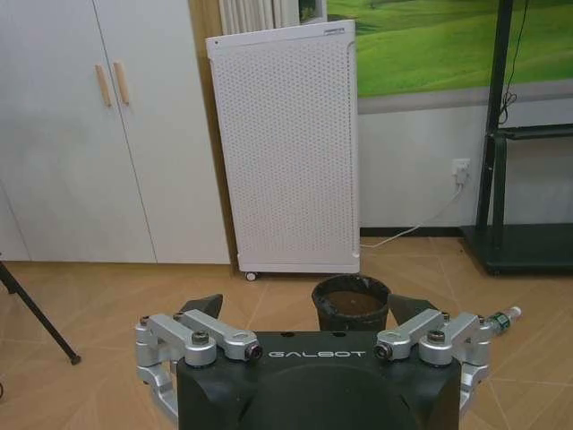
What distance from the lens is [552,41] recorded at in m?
1.54

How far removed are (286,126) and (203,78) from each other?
40.7 cm

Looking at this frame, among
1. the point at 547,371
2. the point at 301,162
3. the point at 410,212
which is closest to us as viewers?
the point at 547,371

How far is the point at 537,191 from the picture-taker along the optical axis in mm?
1774

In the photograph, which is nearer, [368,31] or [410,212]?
[368,31]

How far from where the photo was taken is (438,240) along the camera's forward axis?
6.278 ft

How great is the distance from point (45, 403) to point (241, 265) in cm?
86.3

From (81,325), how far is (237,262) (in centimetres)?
72.0

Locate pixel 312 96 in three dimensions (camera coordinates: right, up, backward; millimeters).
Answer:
(91, 468, -1323)

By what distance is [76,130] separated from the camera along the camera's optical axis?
1601mm

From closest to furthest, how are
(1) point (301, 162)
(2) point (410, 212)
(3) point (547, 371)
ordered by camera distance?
1. (3) point (547, 371)
2. (1) point (301, 162)
3. (2) point (410, 212)

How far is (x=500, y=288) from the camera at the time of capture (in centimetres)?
145.7

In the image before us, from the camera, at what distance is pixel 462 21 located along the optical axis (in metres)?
1.58

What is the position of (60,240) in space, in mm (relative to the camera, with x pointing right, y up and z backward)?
(-1221, -108, -1862)

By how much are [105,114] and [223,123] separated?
56.6 cm

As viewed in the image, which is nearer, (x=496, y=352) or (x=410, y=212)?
(x=496, y=352)

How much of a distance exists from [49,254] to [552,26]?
270.1 cm

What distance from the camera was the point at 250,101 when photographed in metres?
1.38

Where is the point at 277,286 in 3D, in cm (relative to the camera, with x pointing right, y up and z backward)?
(-5.4, -30.5, -162.8)

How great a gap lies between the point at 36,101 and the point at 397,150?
1.75 metres

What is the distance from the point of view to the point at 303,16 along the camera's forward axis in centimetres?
169.3

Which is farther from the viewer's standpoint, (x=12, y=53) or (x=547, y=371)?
(x=12, y=53)

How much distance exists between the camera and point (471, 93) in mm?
1676
